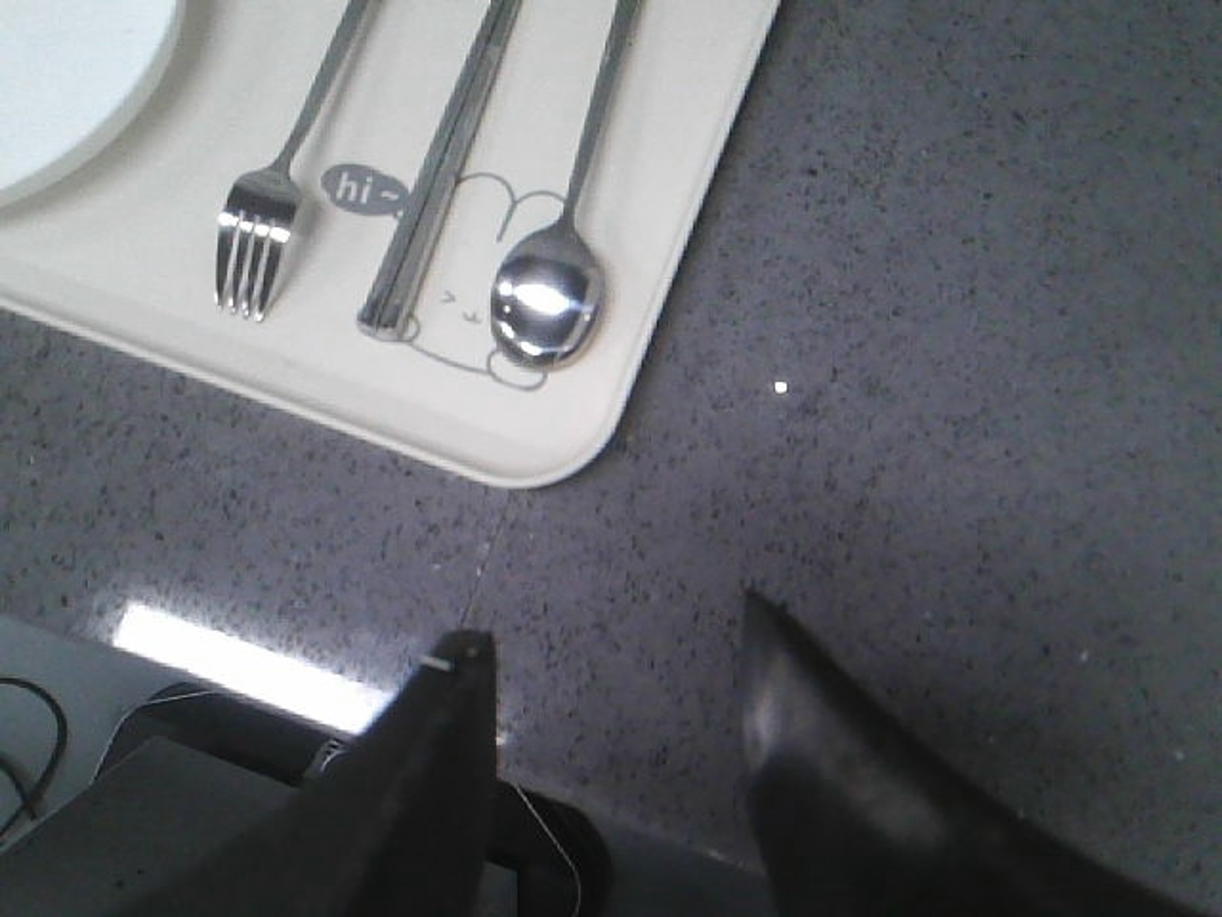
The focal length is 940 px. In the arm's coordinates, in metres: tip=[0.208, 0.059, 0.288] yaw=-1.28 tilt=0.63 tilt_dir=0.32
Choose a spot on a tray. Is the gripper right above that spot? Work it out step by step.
Tray: pixel (107, 253)
Going straight down, the gripper lands at: (640, 698)
Error right in the image ~ -0.179 m
Error up in the image ~ 0.152 m
Image right, in the arm's axes = (cos(yaw), sin(yaw)) = (cos(-1.28), sin(-1.28)) = (0.287, -0.958)
Image up, in the arm's axes = (-sin(yaw), cos(yaw)) = (0.958, 0.287)
Move = error right * image right + error up * image up = -0.179 * (0.287, -0.958) + 0.152 * (0.958, 0.287) = (0.094, 0.215) m
Target = tip + move = (0.208, 0.059) + (0.094, 0.215) = (0.302, 0.274) m
Distance to move = sqrt(0.094**2 + 0.215**2) = 0.235 m
Lined up (within 0.02 m)? 0.235 >= 0.02, so no
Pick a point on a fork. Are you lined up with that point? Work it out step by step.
Fork: pixel (264, 199)
Going straight down, the gripper lands at: (640, 698)
Error right in the image ~ -0.122 m
Error up in the image ~ 0.164 m
Image right, in the arm's axes = (cos(yaw), sin(yaw)) = (cos(-1.28), sin(-1.28)) = (0.287, -0.958)
Image up, in the arm's axes = (-sin(yaw), cos(yaw)) = (0.958, 0.287)
Move = error right * image right + error up * image up = -0.122 * (0.287, -0.958) + 0.164 * (0.958, 0.287) = (0.122, 0.164) m
Target = tip + move = (0.208, 0.059) + (0.122, 0.164) = (0.330, 0.223) m
Distance to move = sqrt(0.122**2 + 0.164**2) = 0.204 m
Lined up (within 0.02 m)? 0.204 >= 0.02, so no
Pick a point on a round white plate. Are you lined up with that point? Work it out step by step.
Round white plate: pixel (83, 62)
Going straight down, the gripper lands at: (640, 698)
Error right in the image ~ -0.194 m
Error up in the image ~ 0.224 m
Image right, in the arm's axes = (cos(yaw), sin(yaw)) = (cos(-1.28), sin(-1.28)) = (0.287, -0.958)
Image up, in the arm's axes = (-sin(yaw), cos(yaw)) = (0.958, 0.287)
Move = error right * image right + error up * image up = -0.194 * (0.287, -0.958) + 0.224 * (0.958, 0.287) = (0.159, 0.250) m
Target = tip + move = (0.208, 0.059) + (0.159, 0.250) = (0.367, 0.309) m
Distance to move = sqrt(0.159**2 + 0.250**2) = 0.296 m
Lined up (within 0.02 m)? 0.296 >= 0.02, so no
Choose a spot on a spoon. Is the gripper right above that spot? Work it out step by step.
Spoon: pixel (548, 287)
Going straight down, the gripper lands at: (640, 698)
Error right in the image ~ -0.026 m
Error up in the image ~ 0.132 m
Image right, in the arm's axes = (cos(yaw), sin(yaw)) = (cos(-1.28), sin(-1.28)) = (0.287, -0.958)
Image up, in the arm's axes = (-sin(yaw), cos(yaw)) = (0.958, 0.287)
Move = error right * image right + error up * image up = -0.026 * (0.287, -0.958) + 0.132 * (0.958, 0.287) = (0.119, 0.063) m
Target = tip + move = (0.208, 0.059) + (0.119, 0.063) = (0.327, 0.122) m
Distance to move = sqrt(0.119**2 + 0.063**2) = 0.135 m
Lined up (within 0.02 m)? 0.135 >= 0.02, so no
